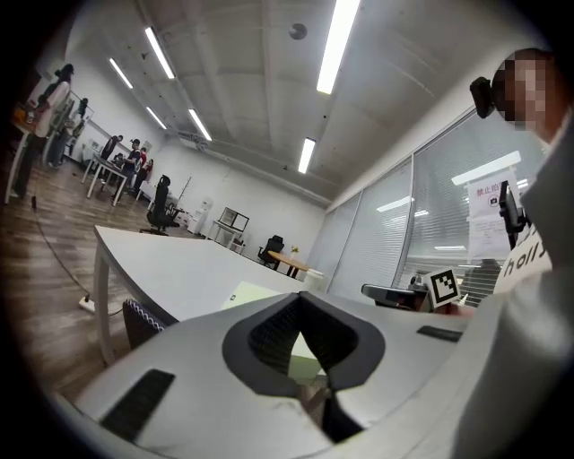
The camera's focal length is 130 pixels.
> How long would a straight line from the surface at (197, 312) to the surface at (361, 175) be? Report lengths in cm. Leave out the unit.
321
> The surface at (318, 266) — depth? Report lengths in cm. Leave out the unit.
282
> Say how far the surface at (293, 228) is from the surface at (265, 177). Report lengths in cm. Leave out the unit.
202
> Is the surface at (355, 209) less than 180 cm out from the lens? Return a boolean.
False
